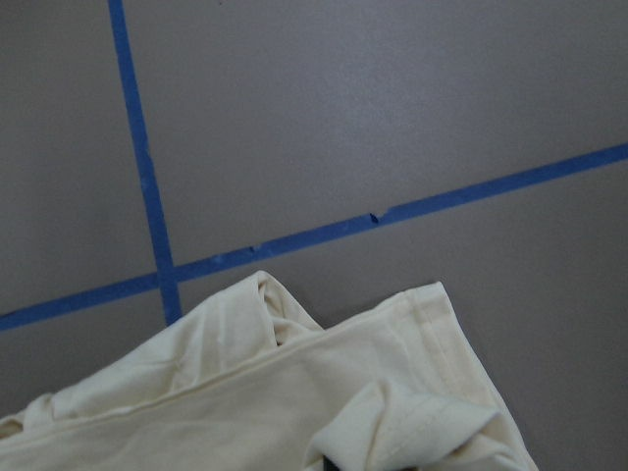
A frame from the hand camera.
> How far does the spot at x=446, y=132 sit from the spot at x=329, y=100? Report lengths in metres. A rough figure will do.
0.08 meters
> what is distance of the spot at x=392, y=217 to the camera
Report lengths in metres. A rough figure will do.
0.27 meters
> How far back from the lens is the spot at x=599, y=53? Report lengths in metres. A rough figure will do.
0.30 meters
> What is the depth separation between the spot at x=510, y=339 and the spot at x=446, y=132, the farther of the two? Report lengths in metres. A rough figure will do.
0.04 meters
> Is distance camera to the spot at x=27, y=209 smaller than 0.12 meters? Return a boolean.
false
